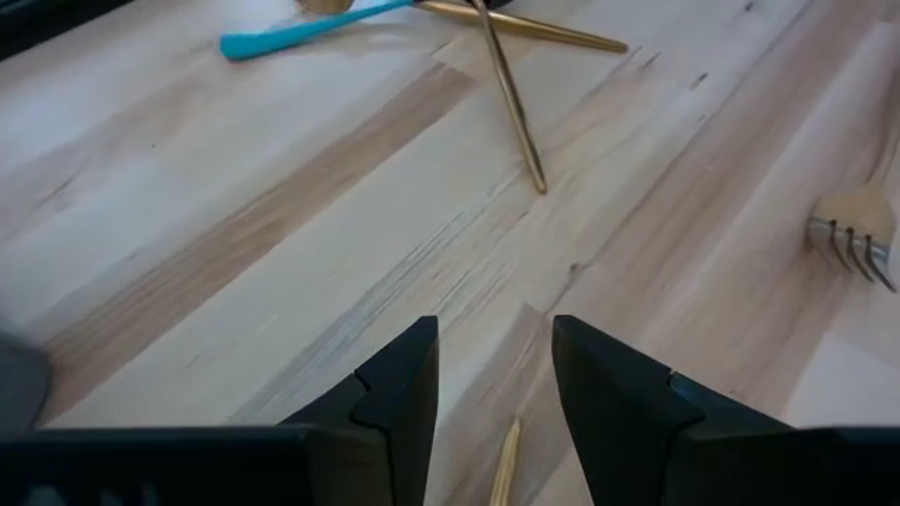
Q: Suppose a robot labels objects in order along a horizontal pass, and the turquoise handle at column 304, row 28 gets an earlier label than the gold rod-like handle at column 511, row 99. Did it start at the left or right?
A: left
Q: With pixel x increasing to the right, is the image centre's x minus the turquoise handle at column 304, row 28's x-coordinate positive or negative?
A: positive
